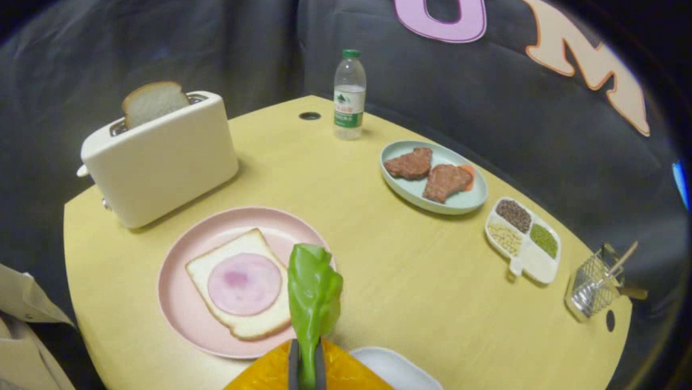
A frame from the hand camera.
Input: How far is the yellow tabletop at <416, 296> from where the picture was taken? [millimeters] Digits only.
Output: 299
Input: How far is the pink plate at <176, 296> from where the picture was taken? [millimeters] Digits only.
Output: 232
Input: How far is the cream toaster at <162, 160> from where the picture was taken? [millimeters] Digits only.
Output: 295
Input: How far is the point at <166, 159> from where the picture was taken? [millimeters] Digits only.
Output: 300
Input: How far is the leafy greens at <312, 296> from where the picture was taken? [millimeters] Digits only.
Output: 138
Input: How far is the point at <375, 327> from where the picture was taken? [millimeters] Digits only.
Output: 262
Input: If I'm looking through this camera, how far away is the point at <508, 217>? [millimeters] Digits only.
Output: 402
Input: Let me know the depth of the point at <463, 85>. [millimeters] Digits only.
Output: 549
